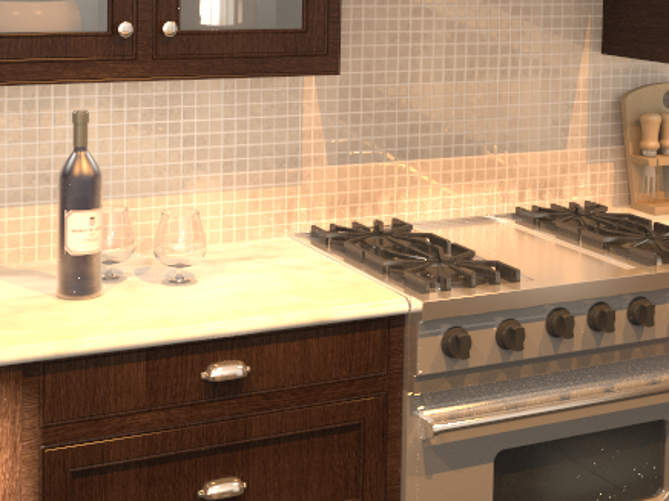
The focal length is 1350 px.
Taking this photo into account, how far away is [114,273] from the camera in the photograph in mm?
3016

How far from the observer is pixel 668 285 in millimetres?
3040

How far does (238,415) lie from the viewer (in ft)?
8.98

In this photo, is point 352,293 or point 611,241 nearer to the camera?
point 352,293

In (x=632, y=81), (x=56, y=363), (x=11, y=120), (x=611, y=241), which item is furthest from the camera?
(x=632, y=81)

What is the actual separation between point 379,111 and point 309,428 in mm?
925

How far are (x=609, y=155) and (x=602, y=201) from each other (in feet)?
0.42

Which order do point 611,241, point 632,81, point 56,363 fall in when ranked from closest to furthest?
1. point 56,363
2. point 611,241
3. point 632,81

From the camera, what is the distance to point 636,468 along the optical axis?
3200 mm

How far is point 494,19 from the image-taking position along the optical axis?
349cm

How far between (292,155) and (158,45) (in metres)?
0.61

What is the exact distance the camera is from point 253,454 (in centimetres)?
278

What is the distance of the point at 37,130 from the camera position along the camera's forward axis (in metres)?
3.05

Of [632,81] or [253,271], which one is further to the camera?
[632,81]

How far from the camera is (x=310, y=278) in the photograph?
2987 mm

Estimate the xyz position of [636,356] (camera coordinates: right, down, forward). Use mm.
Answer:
(674, 235, 3076)

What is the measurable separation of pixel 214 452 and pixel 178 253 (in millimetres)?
412

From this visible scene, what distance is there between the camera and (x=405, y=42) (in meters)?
3.39

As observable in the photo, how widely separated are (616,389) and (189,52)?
1214mm

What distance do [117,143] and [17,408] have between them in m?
0.80

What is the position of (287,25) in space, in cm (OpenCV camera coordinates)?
(-10, -49, 293)

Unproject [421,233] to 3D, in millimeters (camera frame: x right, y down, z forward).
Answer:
(207, -41, 3272)
